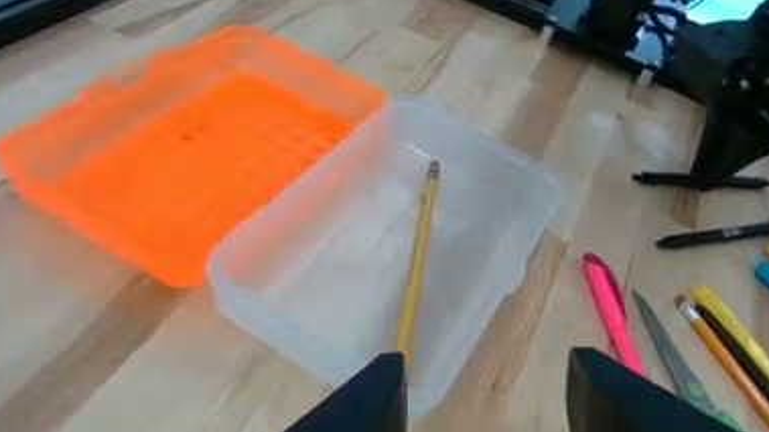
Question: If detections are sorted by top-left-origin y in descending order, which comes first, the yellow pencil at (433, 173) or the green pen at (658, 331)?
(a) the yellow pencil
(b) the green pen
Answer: b

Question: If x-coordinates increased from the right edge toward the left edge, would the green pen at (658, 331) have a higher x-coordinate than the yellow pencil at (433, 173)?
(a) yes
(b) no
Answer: b

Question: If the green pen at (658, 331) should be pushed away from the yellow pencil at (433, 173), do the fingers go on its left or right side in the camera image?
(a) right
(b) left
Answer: b

